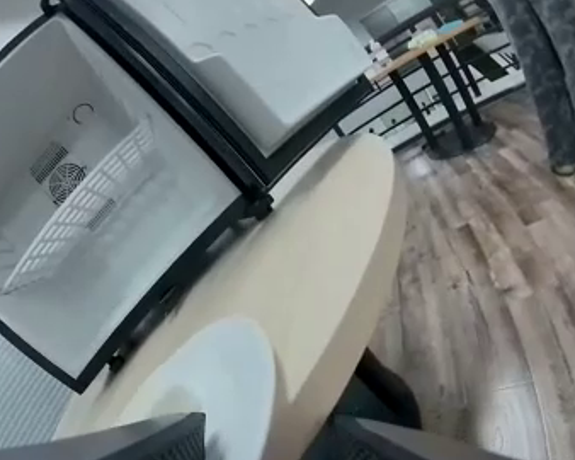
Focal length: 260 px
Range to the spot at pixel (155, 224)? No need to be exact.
0.36 meters
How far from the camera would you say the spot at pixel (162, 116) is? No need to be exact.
0.34 meters
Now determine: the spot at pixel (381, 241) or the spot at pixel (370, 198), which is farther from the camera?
The spot at pixel (370, 198)
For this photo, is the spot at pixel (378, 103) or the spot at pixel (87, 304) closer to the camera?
The spot at pixel (87, 304)
